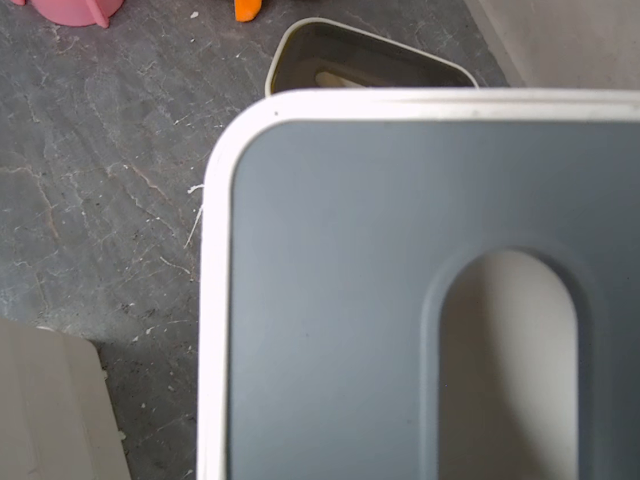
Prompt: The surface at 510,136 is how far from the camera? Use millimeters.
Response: That's 79 millimetres.

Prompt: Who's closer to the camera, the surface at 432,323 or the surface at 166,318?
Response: Should be the surface at 432,323.

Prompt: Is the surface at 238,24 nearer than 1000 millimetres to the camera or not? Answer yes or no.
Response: Yes

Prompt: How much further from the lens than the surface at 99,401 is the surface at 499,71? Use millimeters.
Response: The surface at 499,71 is farther by 181 millimetres.

